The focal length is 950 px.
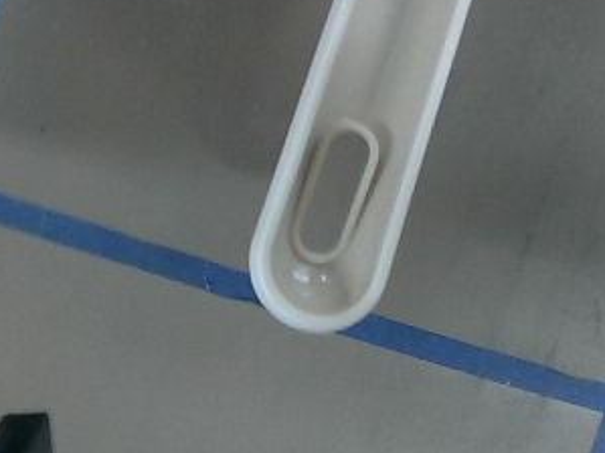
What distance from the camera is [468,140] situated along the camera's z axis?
0.998ft

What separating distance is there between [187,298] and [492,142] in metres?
0.111

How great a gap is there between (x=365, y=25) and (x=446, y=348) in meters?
0.129

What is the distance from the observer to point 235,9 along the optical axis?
0.958ft

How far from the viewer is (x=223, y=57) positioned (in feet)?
0.967

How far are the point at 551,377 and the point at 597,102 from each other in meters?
0.092

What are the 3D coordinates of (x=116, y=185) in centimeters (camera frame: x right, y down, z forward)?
(-5.9, -1.3, 30.0)

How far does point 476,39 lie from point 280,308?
5.28 inches

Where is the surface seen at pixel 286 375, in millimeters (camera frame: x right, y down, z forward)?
(-5, 49, 315)

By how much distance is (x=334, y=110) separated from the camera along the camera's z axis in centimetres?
22.5

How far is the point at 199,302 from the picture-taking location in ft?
1.014

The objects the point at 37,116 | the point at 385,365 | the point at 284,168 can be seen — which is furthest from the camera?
the point at 385,365

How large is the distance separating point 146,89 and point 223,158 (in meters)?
0.032

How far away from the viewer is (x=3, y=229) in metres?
0.301

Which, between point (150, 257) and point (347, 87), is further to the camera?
point (150, 257)

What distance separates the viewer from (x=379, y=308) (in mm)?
313

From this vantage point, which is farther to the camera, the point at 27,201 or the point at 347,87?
the point at 27,201

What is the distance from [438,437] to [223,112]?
13.1cm

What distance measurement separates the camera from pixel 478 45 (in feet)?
0.980

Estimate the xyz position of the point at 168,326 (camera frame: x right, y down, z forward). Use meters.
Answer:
(-0.044, 0.033, 0.310)

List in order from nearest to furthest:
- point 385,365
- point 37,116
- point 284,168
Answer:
point 284,168
point 37,116
point 385,365

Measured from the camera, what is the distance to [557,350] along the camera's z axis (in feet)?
1.048

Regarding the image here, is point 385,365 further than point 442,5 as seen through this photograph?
Yes
